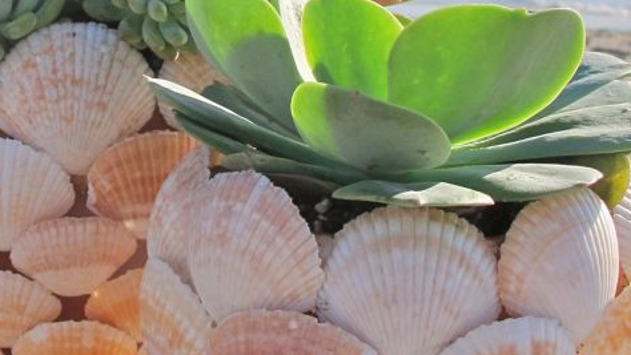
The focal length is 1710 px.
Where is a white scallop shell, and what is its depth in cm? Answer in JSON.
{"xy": [410, 282], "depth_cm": 44.4}
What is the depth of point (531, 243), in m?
0.45
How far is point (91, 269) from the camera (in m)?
0.58
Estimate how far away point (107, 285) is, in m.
0.59
